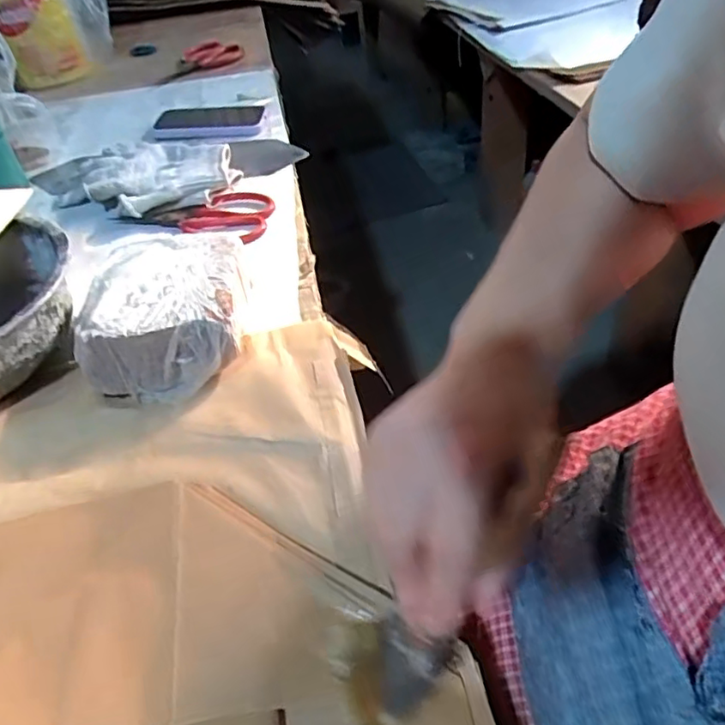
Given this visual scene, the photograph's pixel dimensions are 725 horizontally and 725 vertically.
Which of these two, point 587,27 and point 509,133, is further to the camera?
point 509,133

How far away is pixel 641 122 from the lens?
0.918 feet

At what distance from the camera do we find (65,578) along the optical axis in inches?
12.82

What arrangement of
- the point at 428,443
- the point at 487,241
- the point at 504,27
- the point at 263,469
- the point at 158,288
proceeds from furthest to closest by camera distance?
the point at 487,241, the point at 504,27, the point at 158,288, the point at 263,469, the point at 428,443

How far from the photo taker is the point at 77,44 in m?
1.05

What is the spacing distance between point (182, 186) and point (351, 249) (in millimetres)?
1175

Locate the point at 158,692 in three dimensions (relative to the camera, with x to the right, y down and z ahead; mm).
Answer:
(-94, 153, 277)

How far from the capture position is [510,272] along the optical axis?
1.053 feet

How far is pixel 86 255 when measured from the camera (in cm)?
62.9

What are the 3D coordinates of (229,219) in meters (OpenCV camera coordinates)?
(-0.144, -0.155, 0.646)

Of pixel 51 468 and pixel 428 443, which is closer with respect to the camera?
pixel 428 443

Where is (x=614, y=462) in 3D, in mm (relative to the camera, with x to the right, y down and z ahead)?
(137, 54, 326)

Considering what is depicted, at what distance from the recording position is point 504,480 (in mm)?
221

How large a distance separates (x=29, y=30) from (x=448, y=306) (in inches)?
44.81

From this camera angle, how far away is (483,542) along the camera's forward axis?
0.23 m

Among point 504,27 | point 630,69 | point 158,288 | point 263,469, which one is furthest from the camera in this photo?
point 504,27

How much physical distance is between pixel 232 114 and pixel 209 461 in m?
0.60

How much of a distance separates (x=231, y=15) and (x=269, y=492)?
124.7 cm

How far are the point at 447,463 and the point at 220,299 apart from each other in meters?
0.27

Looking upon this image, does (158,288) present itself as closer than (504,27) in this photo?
Yes

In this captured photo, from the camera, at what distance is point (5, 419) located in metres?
0.45

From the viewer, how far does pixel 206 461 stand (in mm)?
405

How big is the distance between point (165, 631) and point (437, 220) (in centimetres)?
172.3
